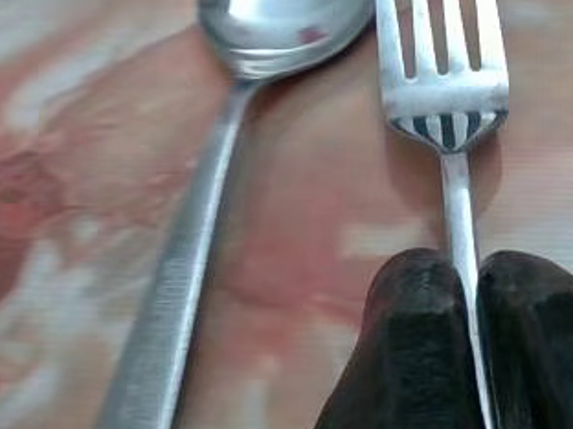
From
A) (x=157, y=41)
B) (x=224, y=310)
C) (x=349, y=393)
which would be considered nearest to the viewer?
(x=349, y=393)

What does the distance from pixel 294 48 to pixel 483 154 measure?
0.137 ft

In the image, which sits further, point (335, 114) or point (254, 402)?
point (335, 114)

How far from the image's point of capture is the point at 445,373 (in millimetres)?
70

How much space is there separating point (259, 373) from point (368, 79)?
6.1 cm

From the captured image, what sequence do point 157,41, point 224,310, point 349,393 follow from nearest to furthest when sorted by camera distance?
point 349,393
point 224,310
point 157,41

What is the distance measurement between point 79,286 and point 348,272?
1.65 inches

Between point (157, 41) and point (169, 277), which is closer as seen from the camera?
point (169, 277)

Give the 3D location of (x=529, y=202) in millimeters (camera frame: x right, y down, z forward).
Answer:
(39, -2, 115)

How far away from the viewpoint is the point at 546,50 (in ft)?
0.45

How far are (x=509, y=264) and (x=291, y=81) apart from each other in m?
0.06

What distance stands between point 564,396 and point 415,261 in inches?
1.74

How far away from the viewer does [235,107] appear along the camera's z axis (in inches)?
5.36

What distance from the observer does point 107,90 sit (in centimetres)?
15.2

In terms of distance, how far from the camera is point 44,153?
0.14 meters

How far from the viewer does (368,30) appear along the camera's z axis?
14.6cm

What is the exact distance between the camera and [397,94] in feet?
0.43

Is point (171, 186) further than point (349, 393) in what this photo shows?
Yes

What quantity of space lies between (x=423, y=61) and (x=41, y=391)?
0.277 ft

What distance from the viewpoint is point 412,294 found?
0.09 meters

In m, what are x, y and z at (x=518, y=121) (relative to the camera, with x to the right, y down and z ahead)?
(0.041, -0.016, 0.127)

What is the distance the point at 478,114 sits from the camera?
0.13 m

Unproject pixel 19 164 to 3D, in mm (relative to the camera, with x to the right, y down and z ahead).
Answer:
(-48, -9, 143)
